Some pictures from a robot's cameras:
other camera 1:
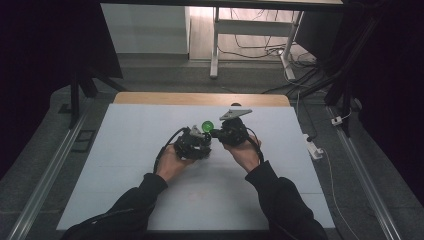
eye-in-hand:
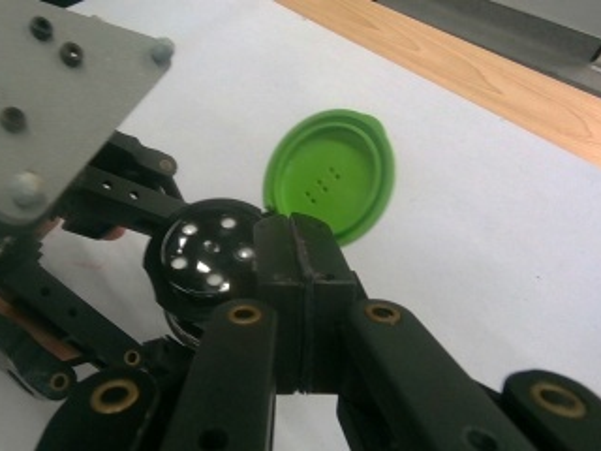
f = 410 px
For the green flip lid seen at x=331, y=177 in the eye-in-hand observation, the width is 0.04 meters.
